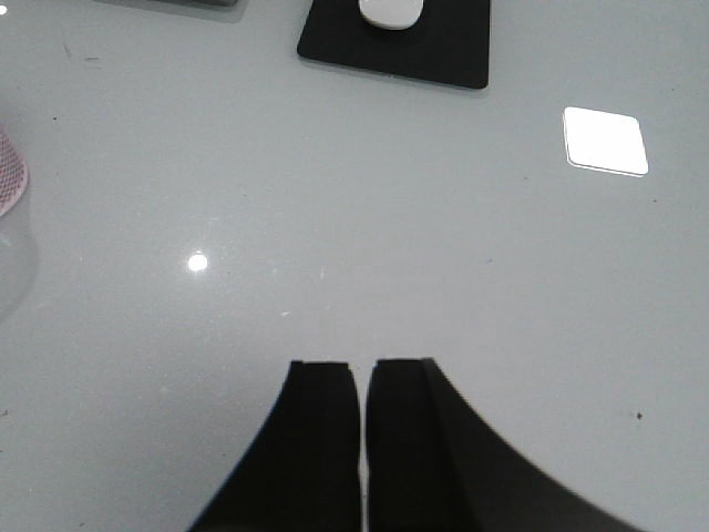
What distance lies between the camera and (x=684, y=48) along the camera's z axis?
0.52 meters

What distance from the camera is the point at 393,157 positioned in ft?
1.34

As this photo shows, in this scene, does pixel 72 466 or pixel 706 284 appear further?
pixel 706 284

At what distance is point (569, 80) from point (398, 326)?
0.29 metres

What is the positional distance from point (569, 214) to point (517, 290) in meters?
0.08

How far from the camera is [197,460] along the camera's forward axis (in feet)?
0.91

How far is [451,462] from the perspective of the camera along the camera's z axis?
0.08m

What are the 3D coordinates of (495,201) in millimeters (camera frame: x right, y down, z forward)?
(104, -38, 394)

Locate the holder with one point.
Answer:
(9, 171)

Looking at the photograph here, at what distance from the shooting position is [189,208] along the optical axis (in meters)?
0.36

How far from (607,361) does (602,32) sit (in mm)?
345

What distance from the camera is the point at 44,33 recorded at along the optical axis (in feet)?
1.46

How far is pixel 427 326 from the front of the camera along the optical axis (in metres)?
0.33

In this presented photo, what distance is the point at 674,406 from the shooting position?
320 millimetres

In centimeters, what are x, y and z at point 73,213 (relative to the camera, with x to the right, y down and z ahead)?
(-17.8, -2.6, 35.3)

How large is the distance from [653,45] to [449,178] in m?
0.28

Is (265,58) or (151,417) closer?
(151,417)

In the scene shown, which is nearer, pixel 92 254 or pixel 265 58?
pixel 92 254
